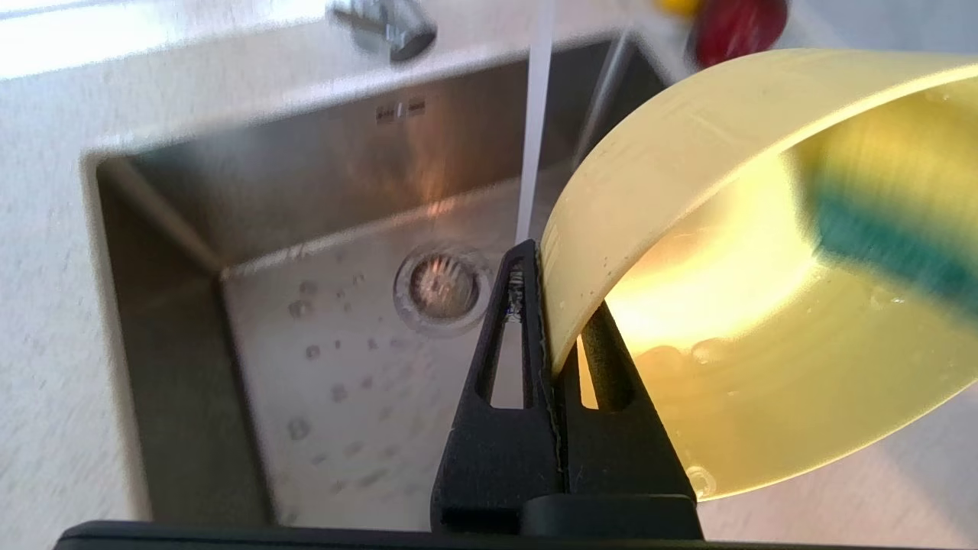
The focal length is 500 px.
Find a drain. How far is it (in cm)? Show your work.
Position in the image: (443, 273)
Endpoints: (439, 336), (443, 243)
Apparent span = √((443 − 439)² + (336 − 243)²) = 93 px
True span ≈ 11.9 cm
Distance = focal length × true span ÷ apparent span = 500 × 11.9 ÷ 93 = 64.0 cm
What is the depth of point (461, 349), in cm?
57.7
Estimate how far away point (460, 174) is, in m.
0.578
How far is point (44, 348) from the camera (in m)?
0.328
